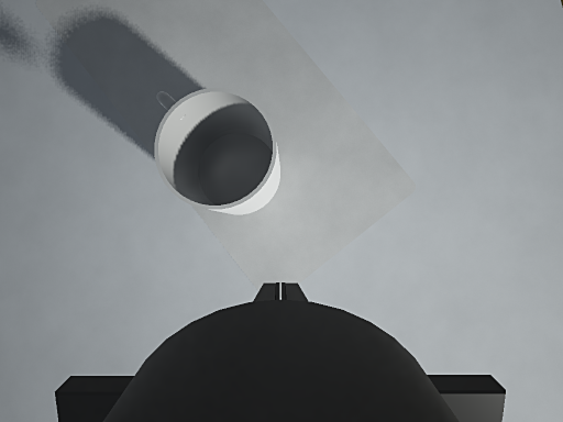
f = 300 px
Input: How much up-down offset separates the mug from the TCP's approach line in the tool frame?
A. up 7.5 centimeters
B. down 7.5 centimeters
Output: A
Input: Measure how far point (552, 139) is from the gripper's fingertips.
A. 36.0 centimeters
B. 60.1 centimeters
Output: A
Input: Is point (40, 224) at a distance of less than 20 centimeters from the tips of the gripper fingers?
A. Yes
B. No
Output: B
